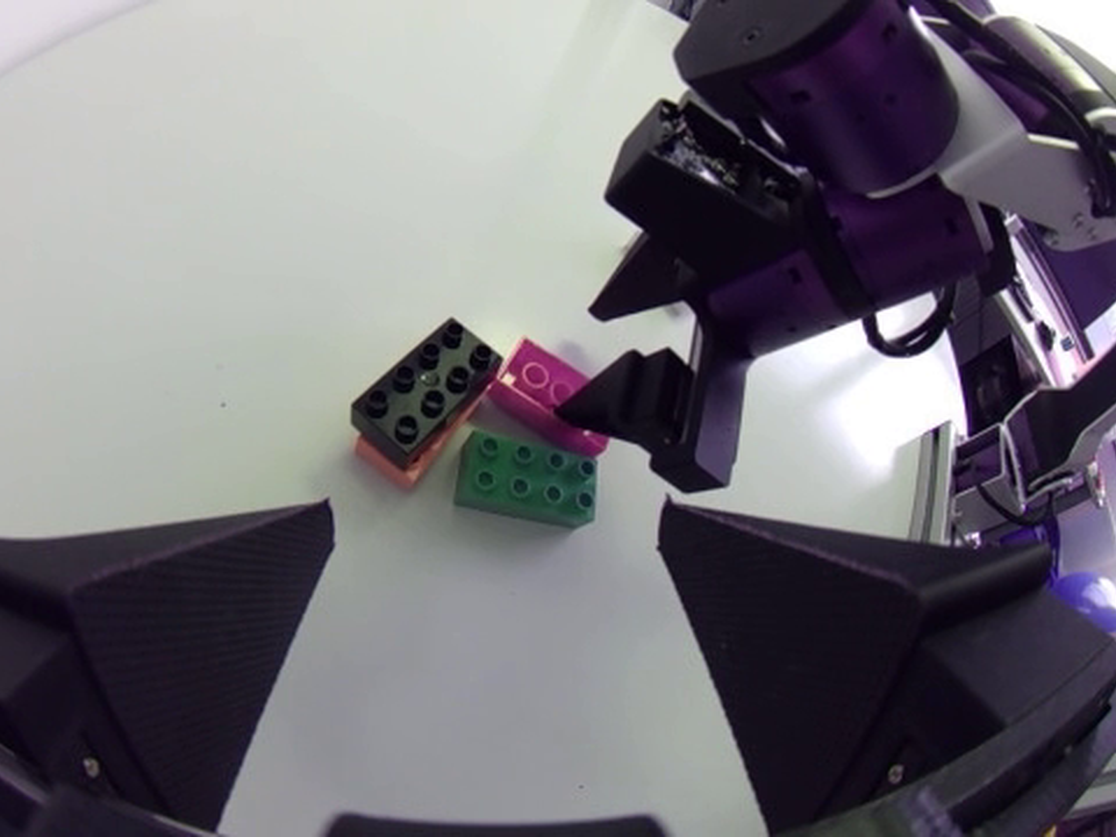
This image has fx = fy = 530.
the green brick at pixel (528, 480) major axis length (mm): 65
